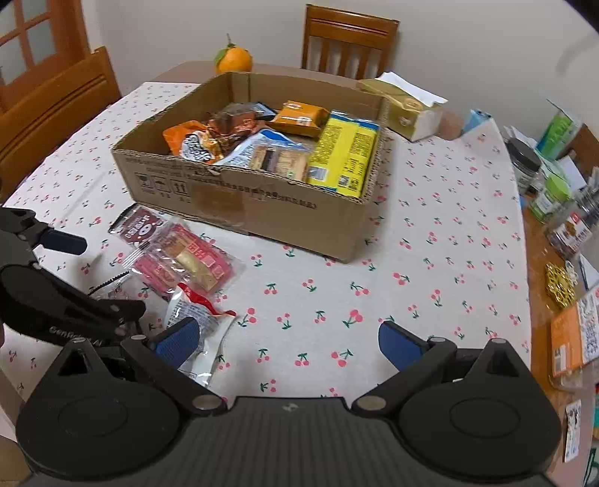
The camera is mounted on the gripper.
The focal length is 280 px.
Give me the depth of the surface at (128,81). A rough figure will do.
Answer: 139 centimeters.
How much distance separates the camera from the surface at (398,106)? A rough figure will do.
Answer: 36 centimeters.
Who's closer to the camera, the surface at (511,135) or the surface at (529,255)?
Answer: The surface at (529,255).
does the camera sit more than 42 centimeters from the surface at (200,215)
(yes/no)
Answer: No.
